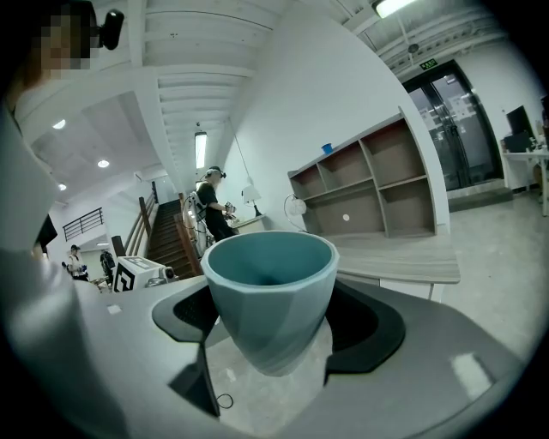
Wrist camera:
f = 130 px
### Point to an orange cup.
This photo doesn't show any orange cup.

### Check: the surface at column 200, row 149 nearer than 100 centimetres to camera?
No

